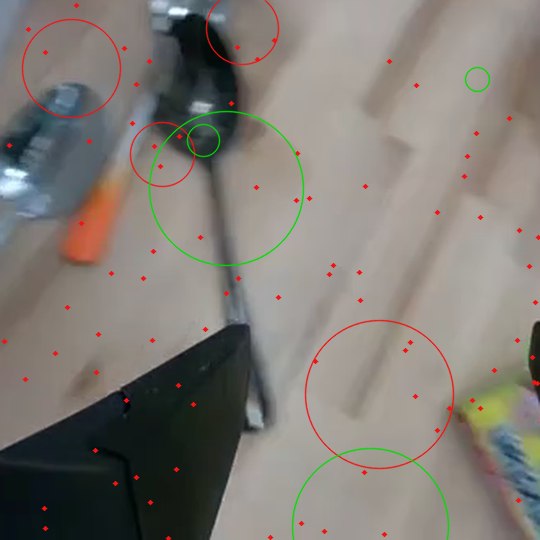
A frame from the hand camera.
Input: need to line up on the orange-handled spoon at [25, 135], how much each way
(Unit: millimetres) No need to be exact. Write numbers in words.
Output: one hundred forty-eight millimetres to the left, then twenty-six millimetres up
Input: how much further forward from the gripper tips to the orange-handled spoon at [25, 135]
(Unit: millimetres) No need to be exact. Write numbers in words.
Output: one hundred thirty millimetres
